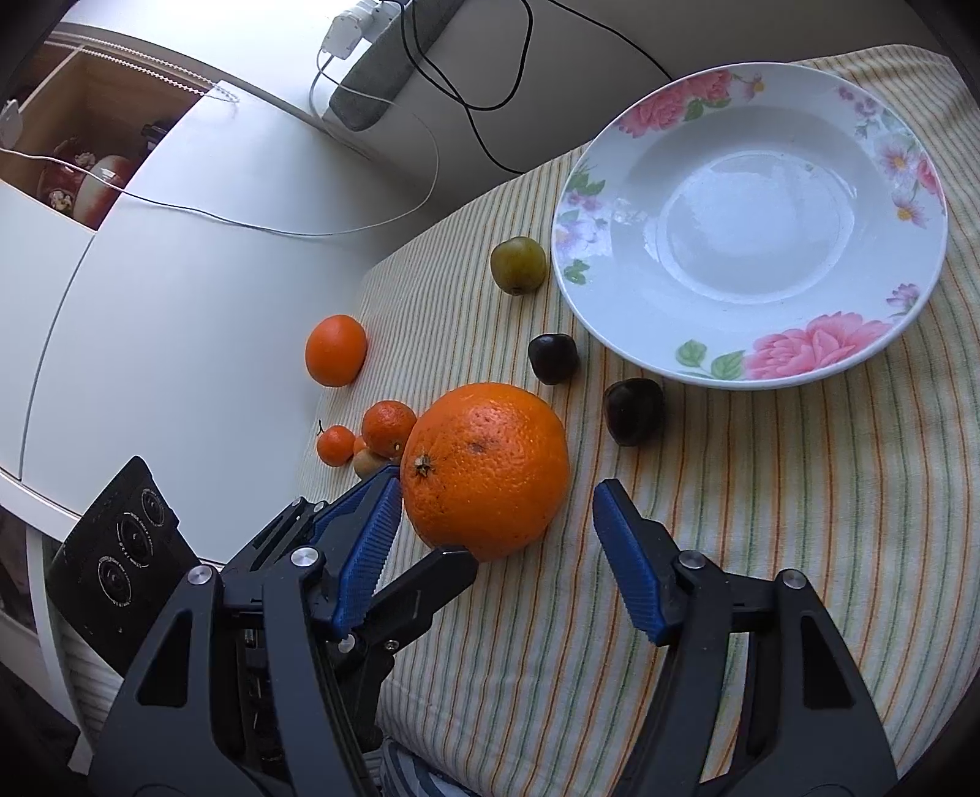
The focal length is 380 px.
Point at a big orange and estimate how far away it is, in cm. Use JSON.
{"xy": [484, 463], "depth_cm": 12.3}
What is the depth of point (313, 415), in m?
0.438
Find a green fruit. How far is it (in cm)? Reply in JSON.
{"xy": [519, 261], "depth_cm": 19.9}
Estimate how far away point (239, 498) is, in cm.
35.5
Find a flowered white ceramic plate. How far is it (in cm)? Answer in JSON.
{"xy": [750, 230], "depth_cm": 12.1}
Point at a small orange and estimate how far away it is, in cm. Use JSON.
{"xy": [338, 341], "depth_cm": 35.0}
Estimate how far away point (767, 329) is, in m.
0.096
